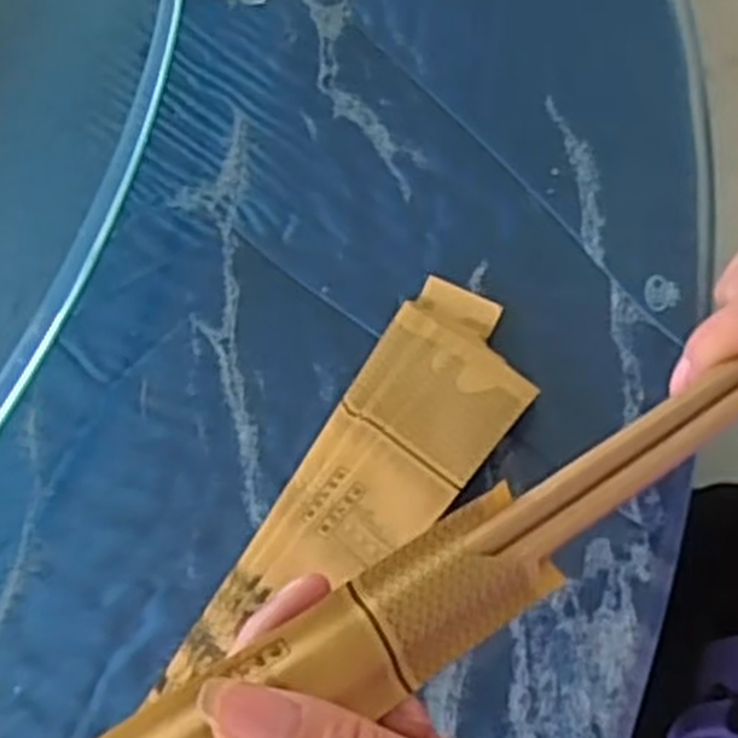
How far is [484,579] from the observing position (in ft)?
0.744

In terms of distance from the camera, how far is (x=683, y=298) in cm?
35.0

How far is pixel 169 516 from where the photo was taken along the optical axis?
1.093 feet

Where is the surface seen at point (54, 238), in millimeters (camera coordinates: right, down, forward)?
(-128, -54, 387)

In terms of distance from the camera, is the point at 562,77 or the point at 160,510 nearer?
the point at 160,510

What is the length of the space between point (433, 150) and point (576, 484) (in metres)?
0.194

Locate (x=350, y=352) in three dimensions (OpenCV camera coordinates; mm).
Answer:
(-7, -7, 354)

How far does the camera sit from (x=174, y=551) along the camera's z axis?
0.328 metres

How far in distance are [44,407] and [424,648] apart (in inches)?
7.64

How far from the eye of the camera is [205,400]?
13.83 inches

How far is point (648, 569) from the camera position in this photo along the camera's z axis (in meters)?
0.313

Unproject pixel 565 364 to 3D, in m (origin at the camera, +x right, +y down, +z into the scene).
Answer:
(0.070, -0.003, 0.344)

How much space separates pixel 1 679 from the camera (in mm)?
315

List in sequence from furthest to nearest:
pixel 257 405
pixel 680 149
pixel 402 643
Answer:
pixel 680 149 → pixel 257 405 → pixel 402 643

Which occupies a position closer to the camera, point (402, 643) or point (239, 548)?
point (402, 643)

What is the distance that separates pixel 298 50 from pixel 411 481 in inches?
8.62

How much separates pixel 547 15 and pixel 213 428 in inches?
9.41

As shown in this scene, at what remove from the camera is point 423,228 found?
1.229ft

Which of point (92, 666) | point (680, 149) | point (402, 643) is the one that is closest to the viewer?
point (402, 643)

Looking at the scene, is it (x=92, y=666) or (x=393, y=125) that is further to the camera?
(x=393, y=125)

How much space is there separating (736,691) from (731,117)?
1.706ft

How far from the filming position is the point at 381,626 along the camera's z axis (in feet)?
0.716

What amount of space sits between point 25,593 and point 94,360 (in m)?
0.085
